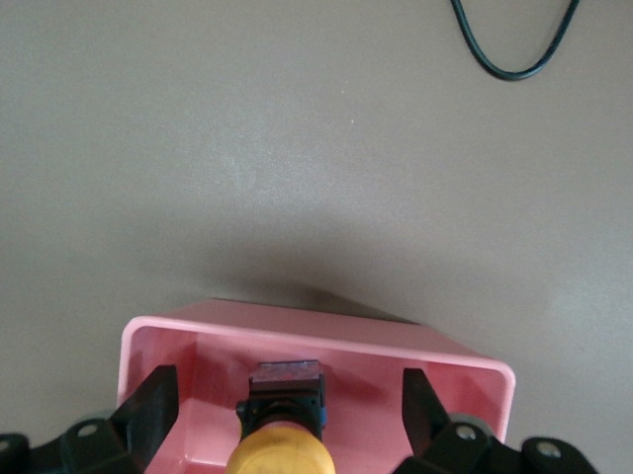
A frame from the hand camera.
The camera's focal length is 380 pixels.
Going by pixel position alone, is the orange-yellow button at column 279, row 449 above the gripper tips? No.
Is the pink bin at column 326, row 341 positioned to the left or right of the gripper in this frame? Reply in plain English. In the photo, the pink bin at column 326, row 341 is found to the right of the gripper.
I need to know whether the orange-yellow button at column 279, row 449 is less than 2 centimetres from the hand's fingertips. no
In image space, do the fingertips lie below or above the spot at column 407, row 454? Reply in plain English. The fingertips appear above the spot at column 407, row 454 in the picture.
